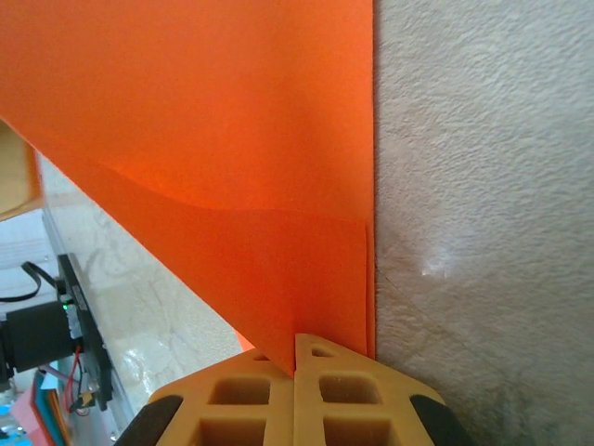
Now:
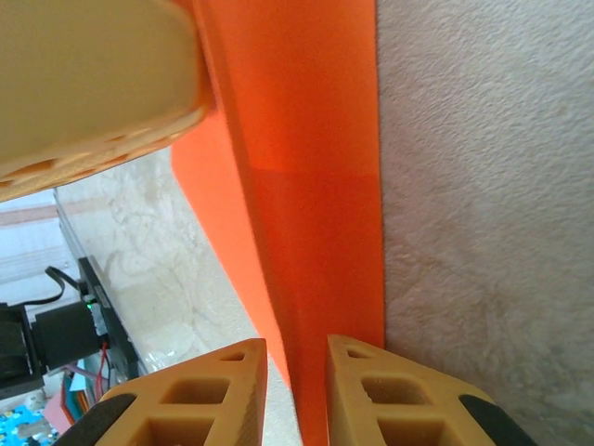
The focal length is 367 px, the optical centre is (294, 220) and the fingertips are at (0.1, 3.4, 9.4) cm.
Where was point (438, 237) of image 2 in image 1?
[451, 305]
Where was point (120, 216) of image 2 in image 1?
[102, 219]
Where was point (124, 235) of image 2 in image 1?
[106, 239]
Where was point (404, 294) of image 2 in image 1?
[405, 360]
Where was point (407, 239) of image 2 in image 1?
[414, 300]
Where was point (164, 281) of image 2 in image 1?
[143, 293]
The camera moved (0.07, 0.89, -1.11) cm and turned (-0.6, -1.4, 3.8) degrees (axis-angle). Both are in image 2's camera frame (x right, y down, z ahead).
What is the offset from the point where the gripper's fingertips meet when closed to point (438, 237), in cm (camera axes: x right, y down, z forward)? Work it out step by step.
Same point in image 1: (451, 305)
Lens distortion: small
Without the rotation = (451, 305) rotated by (0.6, 1.4, -3.8) degrees = (467, 291)
Shift in y = 291 − 237 = 54 px
Pixels from centre = 291 − 220 = 71 px
Depth = (focal length × move down − pixels from centre × move ahead) ÷ shift = (367 × 0.89 − 71 × (-1.11)) ÷ 54 = (326.63 − (-78.81)) ÷ 54 = 405.44 ÷ 54 = 7.5 cm
Right of the camera = (x − centre x) × depth ÷ focal length = (438 − 294) × 7.5 ÷ 367 = 2.9 cm
Down from the camera = (y − centre y) × depth ÷ focal length = (237 − 220) × 7.5 ÷ 367 = 0.3 cm
Offset = (right, down, depth) − fingertips = (2.9, 0.3, 7.5) − (0.1, 3.4, 9.4) = (2.8, -3.1, -1.9) cm
Would the fingertips close on that exact spot? no
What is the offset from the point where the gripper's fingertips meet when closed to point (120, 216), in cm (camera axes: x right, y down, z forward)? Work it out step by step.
Same point in image 1: (102, 219)
Lens distortion: small, but the shift is too small to rely on once the turn is undone
Depth by eye ≈ 28.1 cm
Right of the camera ≈ -13.5 cm
Down from the camera ≈ -0.4 cm
Offset = (right, down, depth) − fingertips = (-13.5, -0.4, 28.1) − (0.1, 3.4, 9.4) = (-13.6, -3.8, 18.7) cm
Would the fingertips close on that exact spot? no
